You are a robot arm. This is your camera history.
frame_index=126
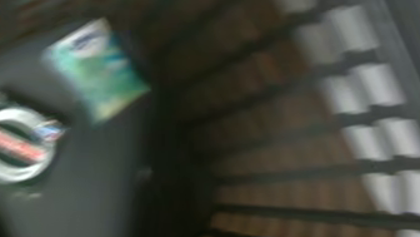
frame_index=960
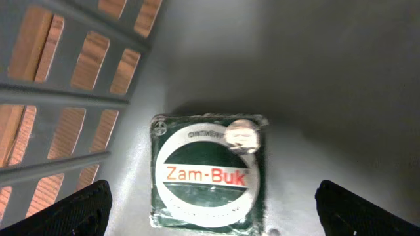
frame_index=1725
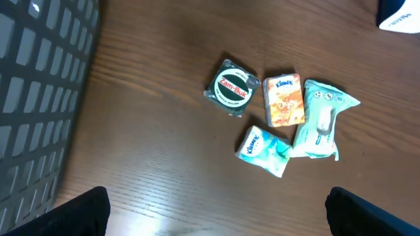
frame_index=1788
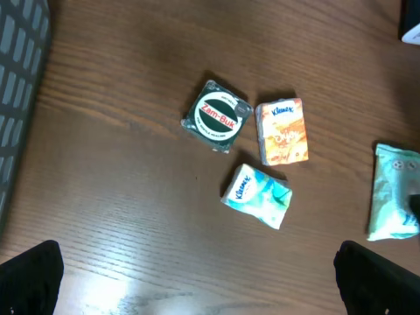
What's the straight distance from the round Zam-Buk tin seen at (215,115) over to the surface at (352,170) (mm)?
202 millimeters
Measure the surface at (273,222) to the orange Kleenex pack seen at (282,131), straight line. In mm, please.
105 millimeters
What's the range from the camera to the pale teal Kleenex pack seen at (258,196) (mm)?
325 millimeters
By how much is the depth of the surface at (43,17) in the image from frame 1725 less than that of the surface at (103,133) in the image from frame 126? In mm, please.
201 millimeters
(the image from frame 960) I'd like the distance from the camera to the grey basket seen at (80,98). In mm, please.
98 millimeters
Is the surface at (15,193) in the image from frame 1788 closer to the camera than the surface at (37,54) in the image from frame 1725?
no
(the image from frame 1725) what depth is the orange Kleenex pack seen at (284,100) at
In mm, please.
326 millimeters
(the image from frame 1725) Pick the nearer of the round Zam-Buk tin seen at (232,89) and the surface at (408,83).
the round Zam-Buk tin seen at (232,89)
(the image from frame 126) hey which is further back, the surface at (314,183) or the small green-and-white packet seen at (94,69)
the small green-and-white packet seen at (94,69)
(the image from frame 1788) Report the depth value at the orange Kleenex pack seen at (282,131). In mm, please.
333 millimeters
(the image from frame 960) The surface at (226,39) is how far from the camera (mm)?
126 millimeters
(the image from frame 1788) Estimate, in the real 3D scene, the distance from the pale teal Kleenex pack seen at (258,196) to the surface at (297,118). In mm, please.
102 millimeters
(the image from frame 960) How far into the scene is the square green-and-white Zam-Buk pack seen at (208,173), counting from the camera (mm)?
106 millimeters
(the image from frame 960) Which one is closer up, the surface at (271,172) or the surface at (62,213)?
the surface at (62,213)
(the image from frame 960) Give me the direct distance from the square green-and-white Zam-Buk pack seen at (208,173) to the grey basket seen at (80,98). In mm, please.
70 millimeters
